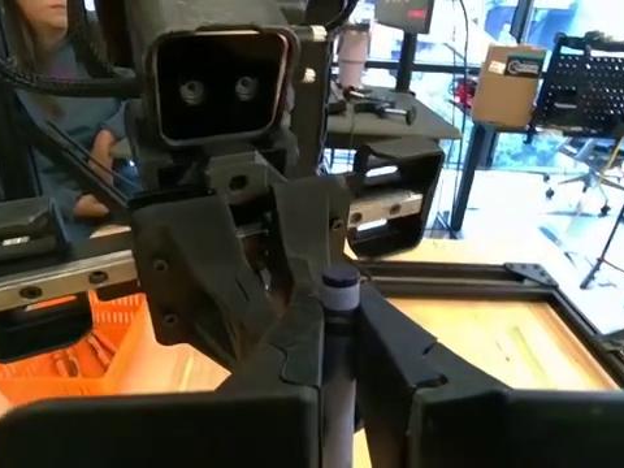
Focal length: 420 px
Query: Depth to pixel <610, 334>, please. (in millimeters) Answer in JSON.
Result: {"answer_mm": 525}
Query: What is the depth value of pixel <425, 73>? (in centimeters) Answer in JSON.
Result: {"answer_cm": 355.4}
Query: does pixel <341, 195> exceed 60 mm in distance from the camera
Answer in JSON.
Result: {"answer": true}
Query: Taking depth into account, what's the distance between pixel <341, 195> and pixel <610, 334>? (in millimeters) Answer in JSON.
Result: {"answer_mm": 537}
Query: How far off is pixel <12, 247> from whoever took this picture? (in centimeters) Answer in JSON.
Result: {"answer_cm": 13.7}
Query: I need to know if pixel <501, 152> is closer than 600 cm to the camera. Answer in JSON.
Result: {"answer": true}
